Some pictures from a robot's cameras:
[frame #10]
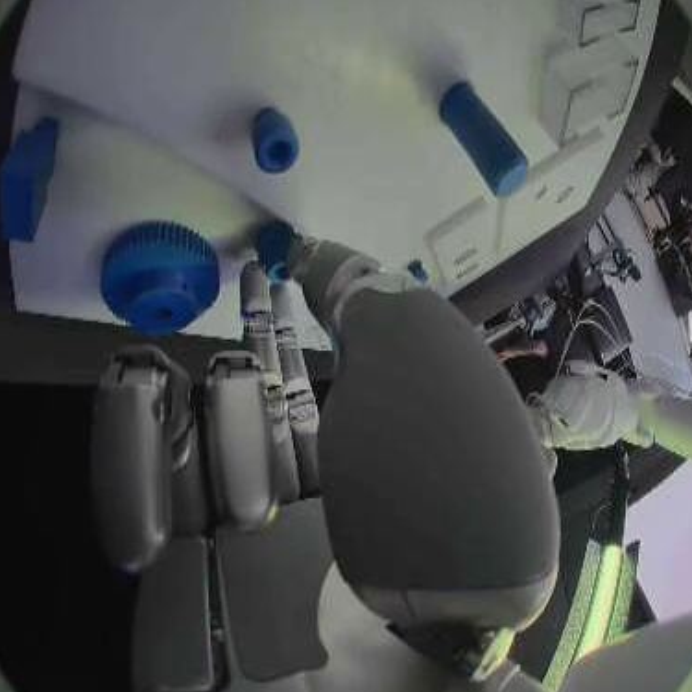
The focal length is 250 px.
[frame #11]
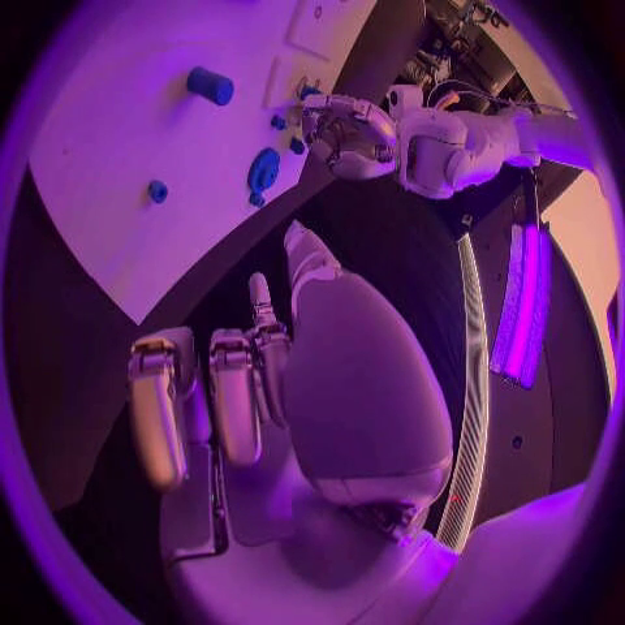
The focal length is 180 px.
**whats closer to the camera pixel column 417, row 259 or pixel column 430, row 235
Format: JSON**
{"estimate": "pixel column 417, row 259"}

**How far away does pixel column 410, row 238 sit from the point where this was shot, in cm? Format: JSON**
{"estimate_cm": 132.1}

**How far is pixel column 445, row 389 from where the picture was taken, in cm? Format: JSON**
{"estimate_cm": 95.5}

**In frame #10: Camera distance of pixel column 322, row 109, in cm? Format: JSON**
{"estimate_cm": 6.9}

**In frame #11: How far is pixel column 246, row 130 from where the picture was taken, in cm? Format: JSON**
{"estimate_cm": 15.6}

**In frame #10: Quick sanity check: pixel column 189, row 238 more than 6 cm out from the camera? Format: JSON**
{"estimate": true}

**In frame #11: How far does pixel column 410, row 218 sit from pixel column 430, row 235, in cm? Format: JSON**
{"estimate_cm": 28.9}

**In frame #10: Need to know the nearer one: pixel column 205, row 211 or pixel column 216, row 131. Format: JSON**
{"estimate": "pixel column 216, row 131"}

